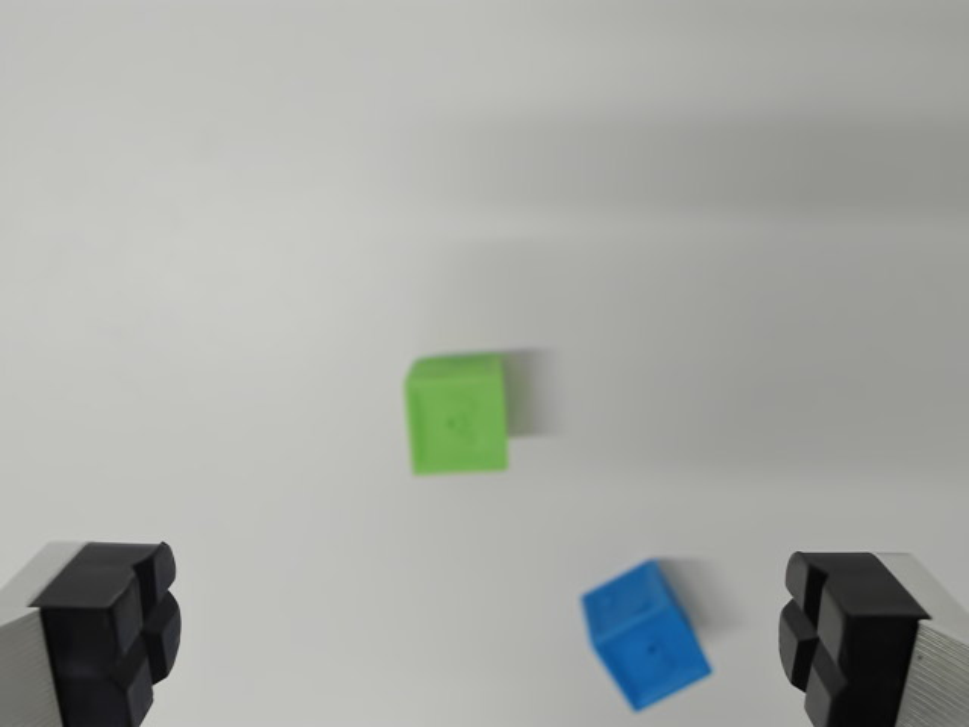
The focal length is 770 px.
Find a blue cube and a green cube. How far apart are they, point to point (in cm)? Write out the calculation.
Blue cube: pixel (645, 635), depth ≈ 44.7 cm
Green cube: pixel (458, 412), depth ≈ 42.1 cm
Difference across the image ≈ 16.9 cm
Depth difference = 44.7 - 42.1 = 2.6 cm
Total distance = sqrt(difference across the image^2 + depth difference^2) = sqrt(16.9^2 + 2.6^2) = 17.1 cm
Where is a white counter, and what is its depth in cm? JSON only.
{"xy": [229, 227], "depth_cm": 44.6}
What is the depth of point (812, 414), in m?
0.47
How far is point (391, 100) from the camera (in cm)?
42.8
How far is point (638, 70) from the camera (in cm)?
42.4
